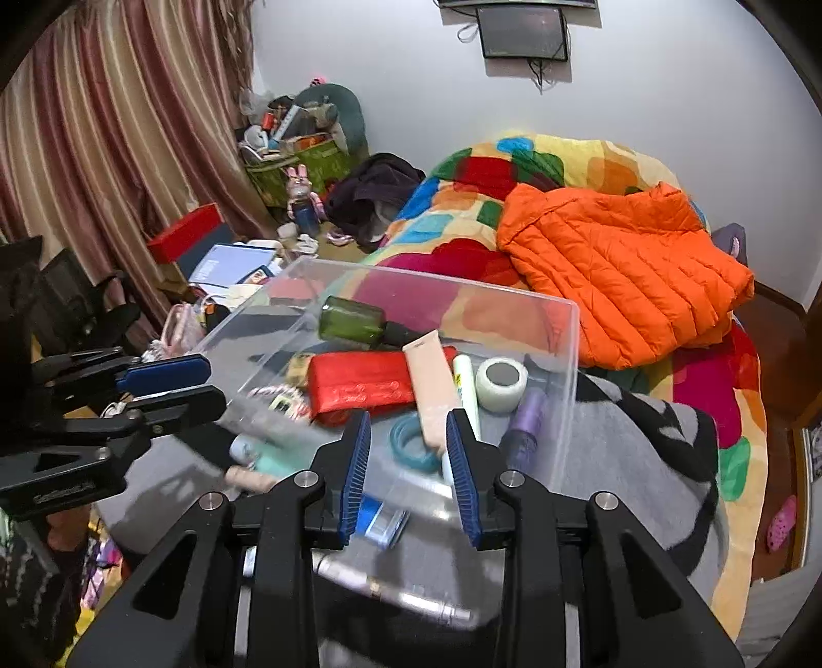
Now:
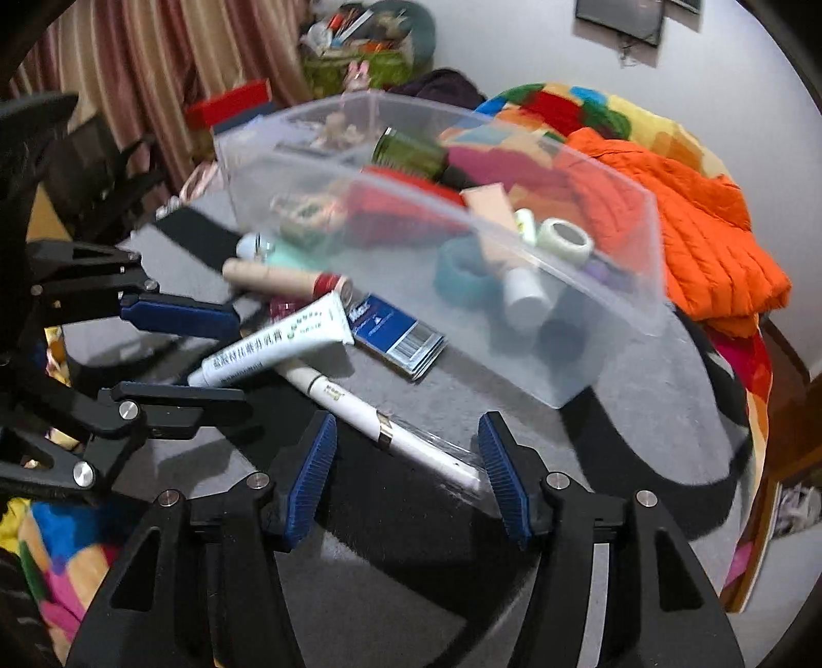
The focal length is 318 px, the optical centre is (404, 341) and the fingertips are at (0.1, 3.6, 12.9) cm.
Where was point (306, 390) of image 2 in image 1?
[315, 571]
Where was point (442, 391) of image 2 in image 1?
[413, 551]
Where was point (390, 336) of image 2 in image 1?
[365, 521]
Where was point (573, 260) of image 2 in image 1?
[507, 407]
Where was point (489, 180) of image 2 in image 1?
[428, 325]
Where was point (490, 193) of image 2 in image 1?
[428, 347]
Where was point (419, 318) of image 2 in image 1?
[385, 498]
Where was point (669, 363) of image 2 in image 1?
[617, 460]
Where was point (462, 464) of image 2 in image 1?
[433, 603]
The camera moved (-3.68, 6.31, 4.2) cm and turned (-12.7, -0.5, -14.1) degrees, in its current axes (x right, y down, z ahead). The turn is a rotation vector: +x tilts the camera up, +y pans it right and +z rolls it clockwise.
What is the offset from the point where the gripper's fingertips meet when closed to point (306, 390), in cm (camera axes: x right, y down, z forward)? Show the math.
Same point in image 1: (315, 571)
Lens distortion: too large to triangulate
Depth ≈ 13.0 cm
Right of the camera ≈ -4.2 cm
Down from the camera ≈ 2.1 cm
Offset = (right, down, depth) - fingertips = (-4.2, 2.1, 13.0) - (0.1, 3.6, 12.9) = (-4.3, -1.5, 0.1) cm
If I closed now, would that point be between the fingertips? maybe
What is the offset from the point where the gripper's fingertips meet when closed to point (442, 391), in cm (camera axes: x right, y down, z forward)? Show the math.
Same point in image 1: (413, 551)
Lens distortion: too large to triangulate
Depth ≈ 14.2 cm
Right of the camera = (x - centre x) * depth / focal length = (442 - 404) * 14.2 / 318 = 1.7 cm
Down from the camera = (y - centre y) * depth / focal length = (391 - 341) * 14.2 / 318 = 2.2 cm
Offset = (right, down, depth) - fingertips = (1.7, 2.2, 14.2) - (0.1, 3.6, 12.9) = (1.6, -1.4, 1.3) cm
If I closed now, would that point be between the fingertips? no
